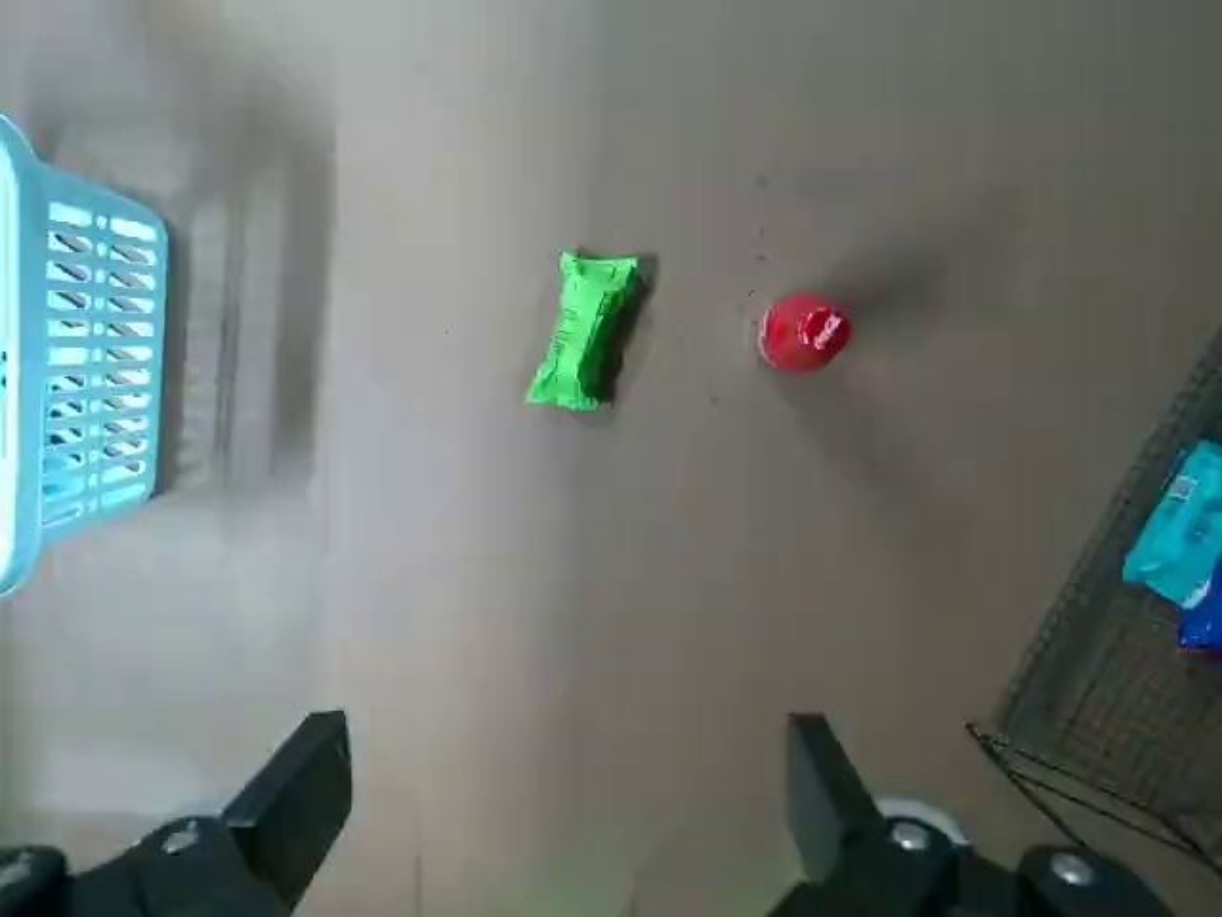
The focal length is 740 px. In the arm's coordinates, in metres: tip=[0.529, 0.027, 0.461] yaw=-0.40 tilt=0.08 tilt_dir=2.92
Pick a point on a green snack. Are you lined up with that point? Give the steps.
Green snack: at (596, 285)
Going straight down, the gripper lands at: (651, 455)
Offset right in the image: about -0.039 m
Offset up in the image: about 0.132 m
Image right, in the arm's axes = (cos(yaw), sin(yaw)) = (cos(-0.40), sin(-0.40)) = (0.921, -0.389)
Image up, in the arm's axes = (-sin(yaw), cos(yaw)) = (0.389, 0.921)
Move = offset right * image right + offset up * image up = -0.039 * (0.921, -0.389) + 0.132 * (0.389, 0.921) = (0.015, 0.137) m
New position = tip + move = (0.529, 0.027) + (0.015, 0.137) = (0.544, 0.164) m
Distance to move = sqrt(0.015^2 + 0.137^2) = 0.138 m
Lined up (within 0.02 m)? 0.138 >= 0.02, so no
